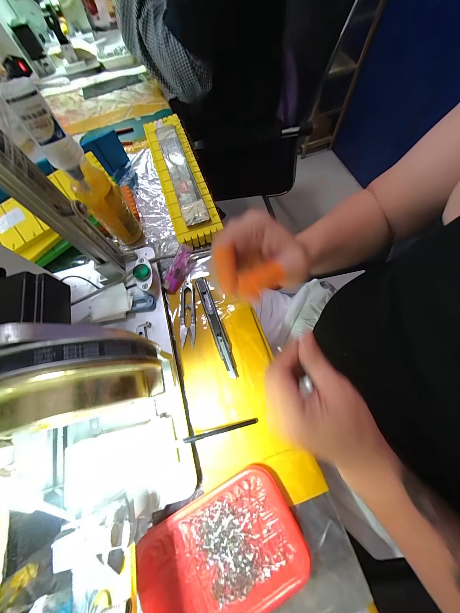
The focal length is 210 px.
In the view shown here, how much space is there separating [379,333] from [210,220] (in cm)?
30.7

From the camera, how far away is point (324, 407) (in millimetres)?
178

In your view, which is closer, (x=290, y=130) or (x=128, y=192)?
(x=128, y=192)

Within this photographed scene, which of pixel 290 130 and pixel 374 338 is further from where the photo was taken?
pixel 290 130

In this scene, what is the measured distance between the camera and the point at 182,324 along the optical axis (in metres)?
0.322

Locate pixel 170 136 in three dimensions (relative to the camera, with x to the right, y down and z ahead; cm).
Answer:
(-12.5, -35.8, 44.8)

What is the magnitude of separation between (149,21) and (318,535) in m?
0.900

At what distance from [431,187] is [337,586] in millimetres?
439

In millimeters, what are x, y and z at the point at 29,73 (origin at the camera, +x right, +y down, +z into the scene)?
(-536, -625, 571)

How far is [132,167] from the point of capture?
1.565 feet

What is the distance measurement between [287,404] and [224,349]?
0.445ft

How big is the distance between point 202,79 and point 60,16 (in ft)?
1.180

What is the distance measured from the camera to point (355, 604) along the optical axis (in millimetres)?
218

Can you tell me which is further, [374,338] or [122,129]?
[122,129]

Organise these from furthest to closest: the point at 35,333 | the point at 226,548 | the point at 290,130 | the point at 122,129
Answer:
the point at 290,130
the point at 122,129
the point at 226,548
the point at 35,333

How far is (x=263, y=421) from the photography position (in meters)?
0.270

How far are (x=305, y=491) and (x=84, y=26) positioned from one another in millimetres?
1155

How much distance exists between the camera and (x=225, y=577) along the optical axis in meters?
0.222

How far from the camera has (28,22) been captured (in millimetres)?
561

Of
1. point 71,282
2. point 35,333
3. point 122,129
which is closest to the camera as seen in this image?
point 35,333

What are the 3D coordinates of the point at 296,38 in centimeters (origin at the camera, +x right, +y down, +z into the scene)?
(21.9, -88.8, 70.4)

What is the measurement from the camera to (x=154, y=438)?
0.261 m

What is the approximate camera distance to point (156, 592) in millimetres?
223
